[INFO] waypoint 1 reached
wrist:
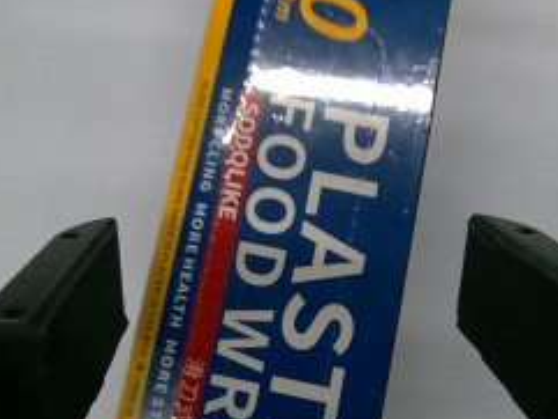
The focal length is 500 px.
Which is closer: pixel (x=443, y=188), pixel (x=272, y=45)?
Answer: That would be pixel (x=272, y=45).
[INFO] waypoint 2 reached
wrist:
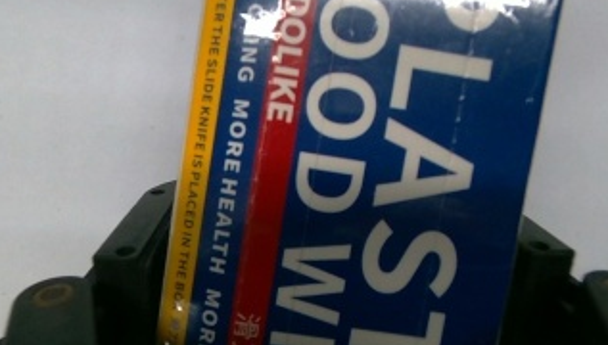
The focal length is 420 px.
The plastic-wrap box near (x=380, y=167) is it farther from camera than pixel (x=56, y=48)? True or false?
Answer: false
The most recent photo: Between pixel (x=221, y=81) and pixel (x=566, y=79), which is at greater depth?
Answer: Pixel (x=566, y=79) is the more distant one.
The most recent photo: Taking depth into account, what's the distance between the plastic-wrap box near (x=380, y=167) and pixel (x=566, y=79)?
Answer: Around 9.2 centimeters, point to point.
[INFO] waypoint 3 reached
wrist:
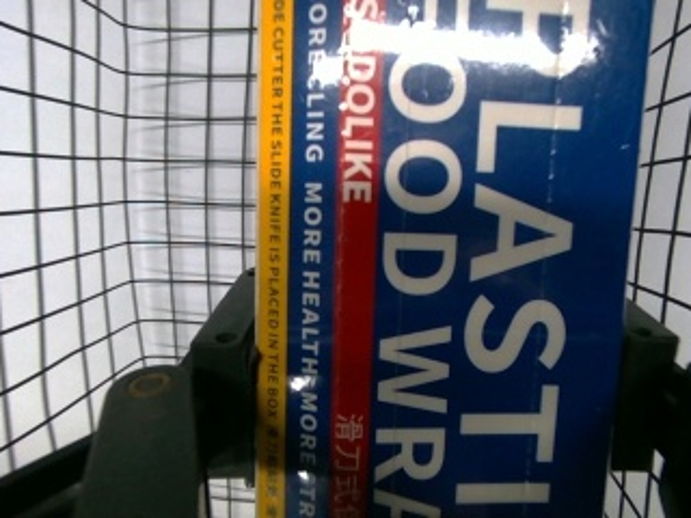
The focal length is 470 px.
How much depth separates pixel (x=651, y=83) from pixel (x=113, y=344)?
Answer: I'd say 5.1 centimeters.
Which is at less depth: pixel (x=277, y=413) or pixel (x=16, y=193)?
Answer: Going with pixel (x=277, y=413).
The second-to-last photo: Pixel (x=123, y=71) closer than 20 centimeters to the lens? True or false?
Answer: true
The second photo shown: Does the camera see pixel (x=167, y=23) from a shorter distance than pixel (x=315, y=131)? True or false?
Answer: false
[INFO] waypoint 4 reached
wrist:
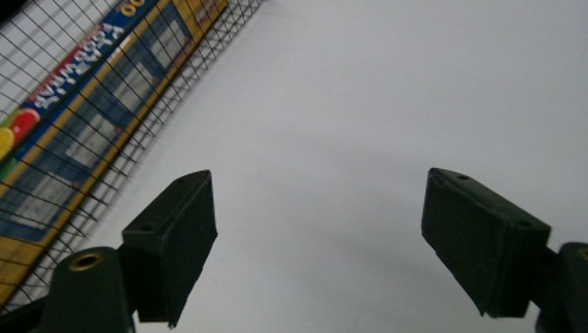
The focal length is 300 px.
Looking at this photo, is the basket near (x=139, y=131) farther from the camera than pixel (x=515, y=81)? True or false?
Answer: true
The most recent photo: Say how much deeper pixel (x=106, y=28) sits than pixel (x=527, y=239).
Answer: Around 17.9 centimeters, I think.
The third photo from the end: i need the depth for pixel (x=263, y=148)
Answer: The depth is 5.4 centimeters.
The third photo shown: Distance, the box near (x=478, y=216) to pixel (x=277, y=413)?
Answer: roughly 3.6 centimeters
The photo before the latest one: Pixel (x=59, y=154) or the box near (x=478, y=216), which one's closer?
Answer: The box near (x=478, y=216) is closest.
